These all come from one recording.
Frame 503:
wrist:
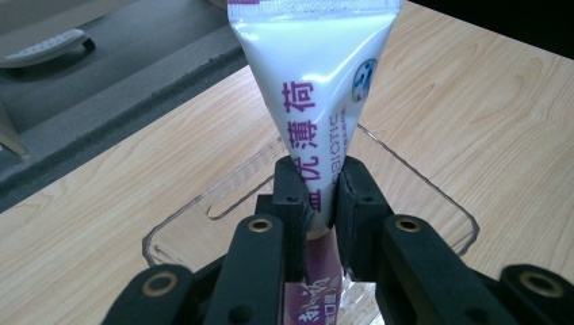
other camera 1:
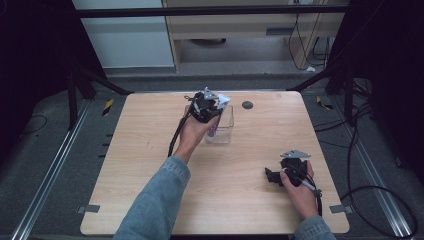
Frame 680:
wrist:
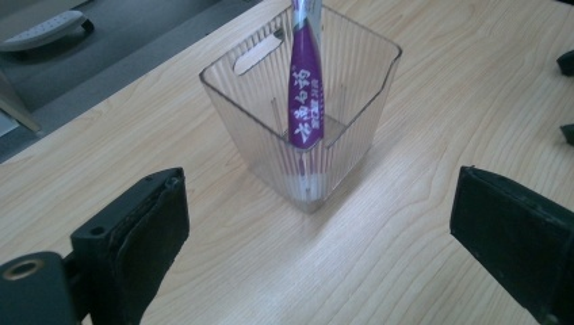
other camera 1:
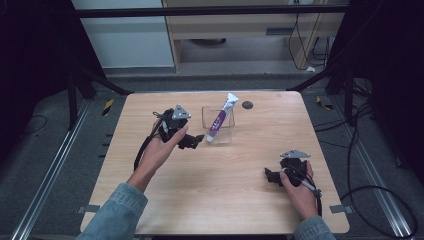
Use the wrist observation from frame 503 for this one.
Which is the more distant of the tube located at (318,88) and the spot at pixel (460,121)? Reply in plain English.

It would be the spot at pixel (460,121).

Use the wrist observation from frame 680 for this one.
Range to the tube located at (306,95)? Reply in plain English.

Its depth is about 205 millimeters.

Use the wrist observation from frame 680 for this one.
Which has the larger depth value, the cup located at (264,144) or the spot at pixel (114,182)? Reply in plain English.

My answer is the spot at pixel (114,182).

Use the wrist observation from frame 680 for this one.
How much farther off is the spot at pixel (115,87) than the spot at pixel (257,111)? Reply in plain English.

That's about 1035 millimeters.

